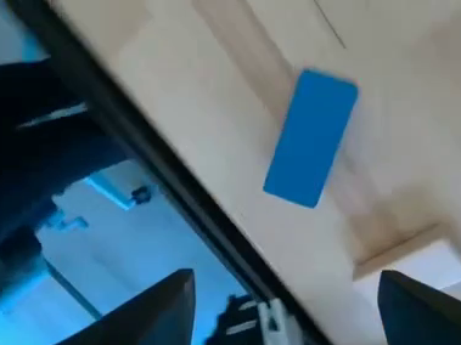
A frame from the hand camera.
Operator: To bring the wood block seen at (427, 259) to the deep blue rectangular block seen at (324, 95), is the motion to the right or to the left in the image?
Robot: Left.
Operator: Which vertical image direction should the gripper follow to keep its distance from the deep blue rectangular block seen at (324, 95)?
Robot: Down.
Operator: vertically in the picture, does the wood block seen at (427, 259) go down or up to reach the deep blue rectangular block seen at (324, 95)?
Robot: Up.
